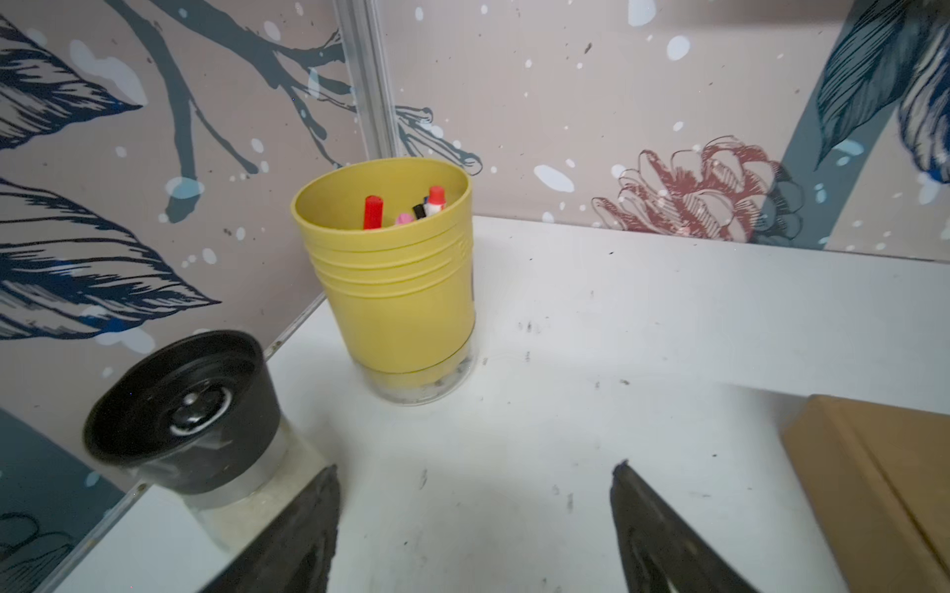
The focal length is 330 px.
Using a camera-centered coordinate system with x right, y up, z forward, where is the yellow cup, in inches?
(-1.8, 0.3, 7.5)
